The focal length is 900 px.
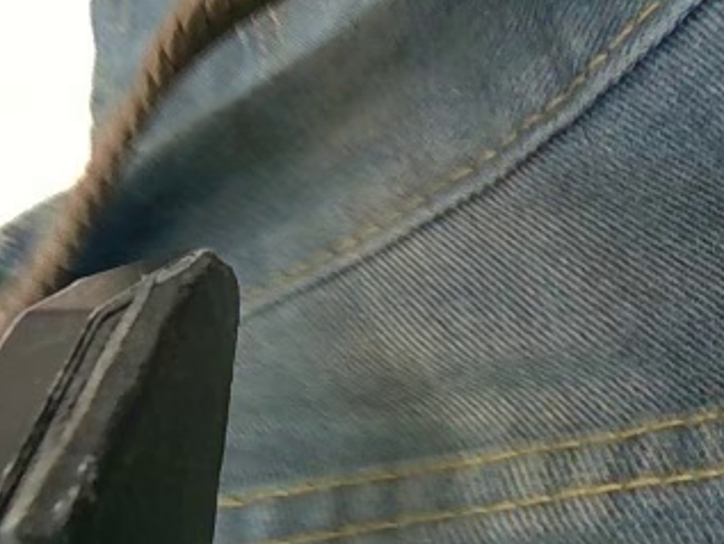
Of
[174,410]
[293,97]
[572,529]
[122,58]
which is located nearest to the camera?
[174,410]

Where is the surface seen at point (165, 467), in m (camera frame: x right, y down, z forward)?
(-0.016, 0.016, 0.077)

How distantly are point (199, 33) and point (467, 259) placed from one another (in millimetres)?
52

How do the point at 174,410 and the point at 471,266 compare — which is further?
the point at 471,266

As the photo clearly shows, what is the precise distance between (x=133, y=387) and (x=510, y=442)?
62 mm

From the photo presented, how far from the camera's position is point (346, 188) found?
0.150 m

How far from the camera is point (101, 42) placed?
0.314 m

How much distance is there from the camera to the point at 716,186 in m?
0.099

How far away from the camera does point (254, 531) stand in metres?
0.155

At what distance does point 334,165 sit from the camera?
0.154 m

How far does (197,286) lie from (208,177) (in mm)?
99

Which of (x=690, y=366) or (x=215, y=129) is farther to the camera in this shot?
(x=215, y=129)

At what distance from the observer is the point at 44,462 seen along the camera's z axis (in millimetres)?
65

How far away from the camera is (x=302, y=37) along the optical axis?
0.541 ft

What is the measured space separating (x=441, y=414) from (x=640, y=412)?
0.032 metres

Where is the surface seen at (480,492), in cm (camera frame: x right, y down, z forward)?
(1.6, 2.9, 12.1)

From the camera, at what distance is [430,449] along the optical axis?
0.130 meters

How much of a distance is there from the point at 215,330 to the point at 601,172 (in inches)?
1.99

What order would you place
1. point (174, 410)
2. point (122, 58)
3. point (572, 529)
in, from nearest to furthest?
point (174, 410)
point (572, 529)
point (122, 58)

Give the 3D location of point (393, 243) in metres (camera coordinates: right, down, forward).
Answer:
(0.005, -0.005, 0.137)

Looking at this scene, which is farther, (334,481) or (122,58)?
(122,58)

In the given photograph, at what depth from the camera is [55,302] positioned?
81mm
